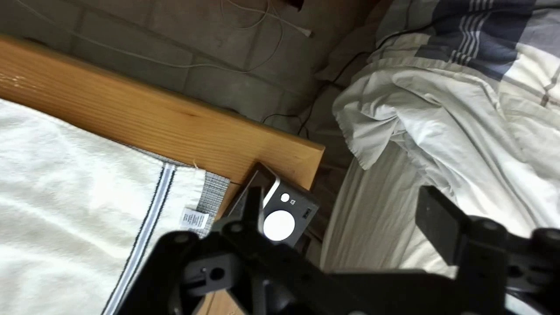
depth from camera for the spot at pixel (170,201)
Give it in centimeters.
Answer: approx. 40.5 cm
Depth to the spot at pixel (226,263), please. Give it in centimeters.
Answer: approx. 11.4 cm
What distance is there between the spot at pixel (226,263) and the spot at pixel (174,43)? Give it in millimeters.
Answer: approx. 917 mm
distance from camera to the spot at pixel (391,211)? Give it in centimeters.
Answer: approx. 64.4 cm
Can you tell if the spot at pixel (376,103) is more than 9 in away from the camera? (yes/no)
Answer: yes
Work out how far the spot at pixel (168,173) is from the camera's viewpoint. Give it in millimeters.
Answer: approx. 396 mm
